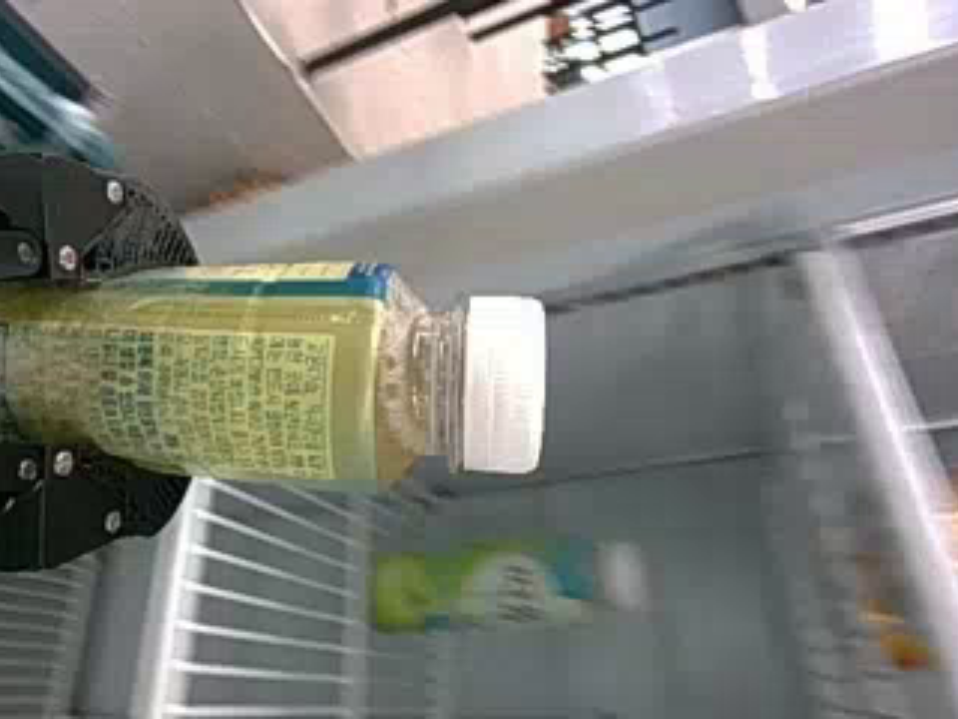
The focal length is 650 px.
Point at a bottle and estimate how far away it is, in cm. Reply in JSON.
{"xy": [276, 372], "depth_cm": 13.5}
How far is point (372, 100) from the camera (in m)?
1.094
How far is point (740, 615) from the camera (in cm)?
50.1
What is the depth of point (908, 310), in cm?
32.7
